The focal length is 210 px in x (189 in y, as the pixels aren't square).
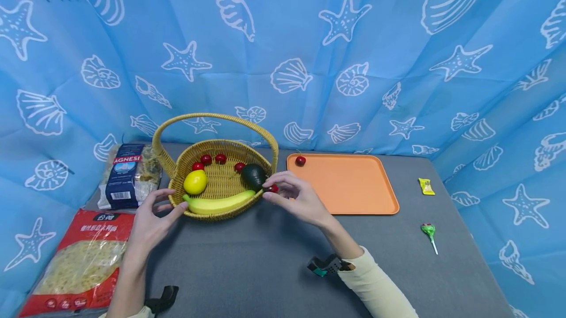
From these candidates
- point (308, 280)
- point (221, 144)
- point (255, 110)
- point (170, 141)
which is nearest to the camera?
point (308, 280)

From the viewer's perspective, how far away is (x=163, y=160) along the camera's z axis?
46.8 cm

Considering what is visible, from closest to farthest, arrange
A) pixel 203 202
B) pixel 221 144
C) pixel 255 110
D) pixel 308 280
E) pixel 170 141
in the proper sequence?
pixel 308 280 < pixel 203 202 < pixel 255 110 < pixel 221 144 < pixel 170 141

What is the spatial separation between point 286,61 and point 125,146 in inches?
20.25

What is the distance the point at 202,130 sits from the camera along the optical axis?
0.63 metres

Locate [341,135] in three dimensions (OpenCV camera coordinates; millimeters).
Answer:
(189, -76, 635)

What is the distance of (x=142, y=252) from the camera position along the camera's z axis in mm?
374

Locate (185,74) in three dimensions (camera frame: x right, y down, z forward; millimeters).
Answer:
(-208, -205, 463)

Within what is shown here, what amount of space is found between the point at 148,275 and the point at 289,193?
0.36m

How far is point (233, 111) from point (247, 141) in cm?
14.4

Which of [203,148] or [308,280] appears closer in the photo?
[308,280]

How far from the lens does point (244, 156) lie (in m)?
0.63

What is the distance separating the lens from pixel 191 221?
52.8cm

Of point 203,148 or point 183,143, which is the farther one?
point 183,143

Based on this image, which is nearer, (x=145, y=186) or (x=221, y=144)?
(x=145, y=186)

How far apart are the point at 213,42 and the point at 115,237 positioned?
1.650 feet

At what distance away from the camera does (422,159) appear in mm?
708

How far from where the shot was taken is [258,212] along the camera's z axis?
560 mm

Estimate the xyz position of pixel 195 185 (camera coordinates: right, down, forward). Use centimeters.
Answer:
(-21.7, 8.0, 54.3)

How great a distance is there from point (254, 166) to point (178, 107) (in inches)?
10.58

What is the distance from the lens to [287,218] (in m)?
0.55

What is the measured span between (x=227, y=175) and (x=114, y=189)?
0.28 metres

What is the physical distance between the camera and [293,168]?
659 millimetres
